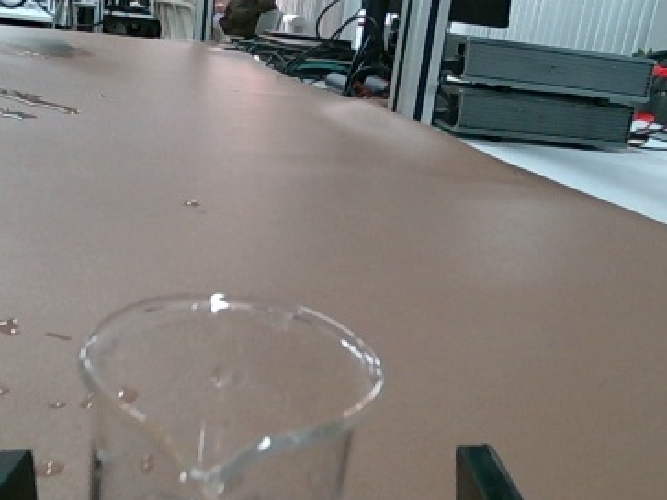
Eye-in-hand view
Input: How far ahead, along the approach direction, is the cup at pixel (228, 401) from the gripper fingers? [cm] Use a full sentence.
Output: Looking down the gripper's axis, the fingertips are behind the cup at pixel (228, 401) by 4.2 cm.
